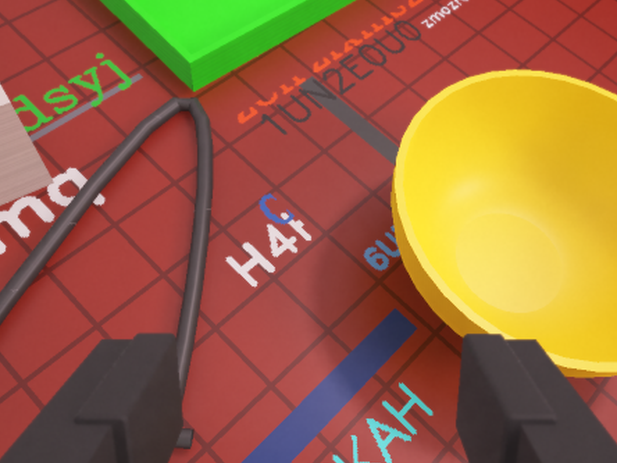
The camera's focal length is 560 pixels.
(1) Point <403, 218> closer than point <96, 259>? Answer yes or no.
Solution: yes
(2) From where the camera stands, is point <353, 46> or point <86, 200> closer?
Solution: point <86, 200>
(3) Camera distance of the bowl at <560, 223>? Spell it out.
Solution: ten inches
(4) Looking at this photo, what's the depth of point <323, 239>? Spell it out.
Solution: ten inches
